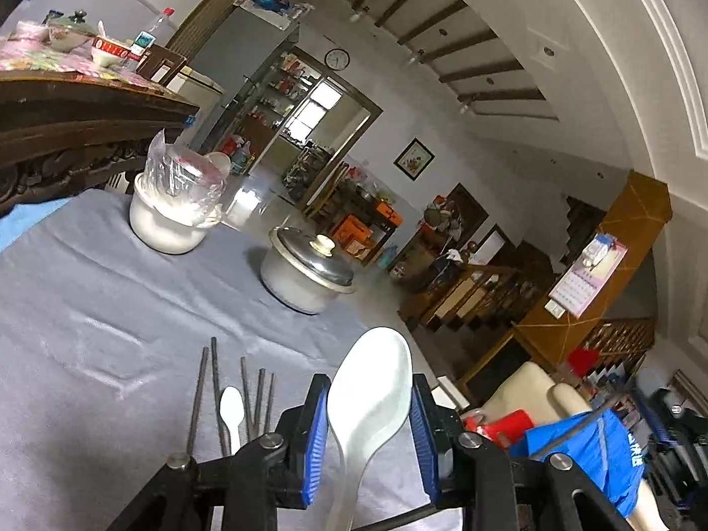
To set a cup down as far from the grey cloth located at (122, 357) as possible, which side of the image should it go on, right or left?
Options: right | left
right
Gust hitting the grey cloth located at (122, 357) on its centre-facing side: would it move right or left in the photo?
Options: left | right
left
